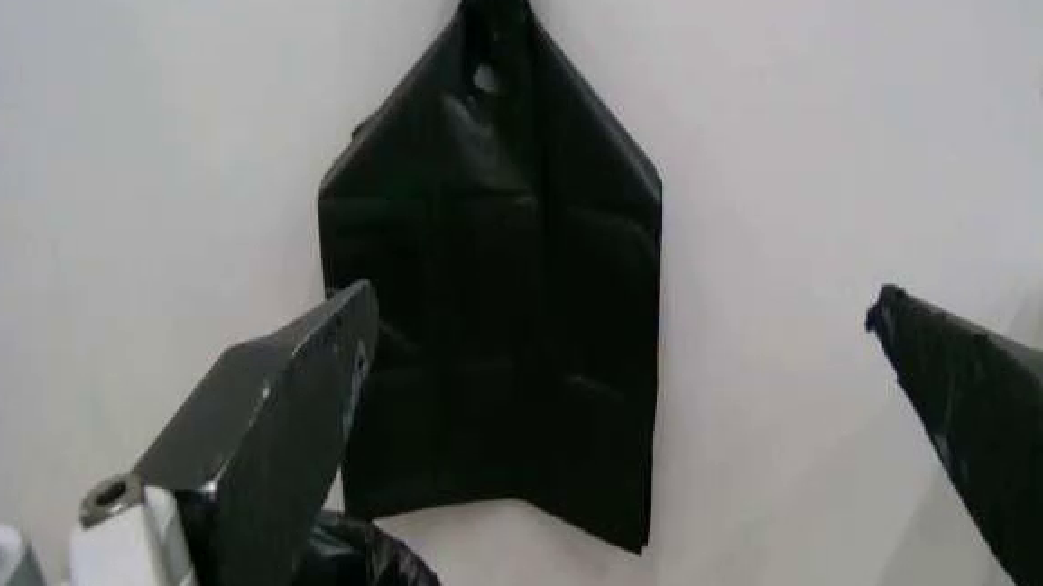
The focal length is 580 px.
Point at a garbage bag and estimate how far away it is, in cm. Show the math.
Pixel: (491, 201)
Edge pixels: (318, 215), (658, 225)
Size in pixels = sqrt((658 - 318)^2 + (225 - 215)^2) = 340 px
Physical size: about 28.7 cm
Distance from the camera = focal length * physical size / size in pixels = 580 * 28.7 / 340 = 49.0 cm
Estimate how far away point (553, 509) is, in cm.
56.3
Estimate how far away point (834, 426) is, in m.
0.537
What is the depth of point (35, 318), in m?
0.617
